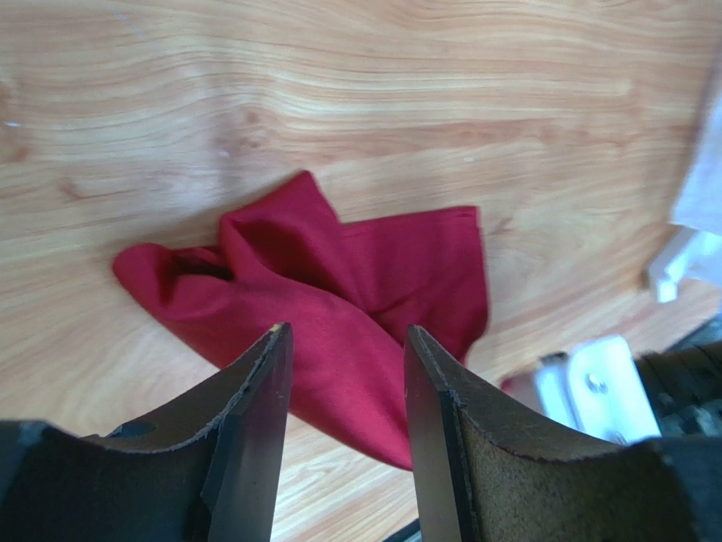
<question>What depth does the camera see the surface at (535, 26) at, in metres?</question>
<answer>roughly 0.314 m</answer>
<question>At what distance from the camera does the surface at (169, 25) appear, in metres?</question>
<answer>roughly 0.183 m</answer>
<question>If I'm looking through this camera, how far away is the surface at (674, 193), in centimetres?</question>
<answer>roughly 50.9 cm</answer>
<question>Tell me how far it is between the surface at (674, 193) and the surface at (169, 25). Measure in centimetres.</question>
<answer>roughly 51.4 cm</answer>
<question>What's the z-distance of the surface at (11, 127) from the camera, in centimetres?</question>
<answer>roughly 15.9 cm</answer>
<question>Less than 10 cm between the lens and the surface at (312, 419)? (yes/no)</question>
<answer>no</answer>
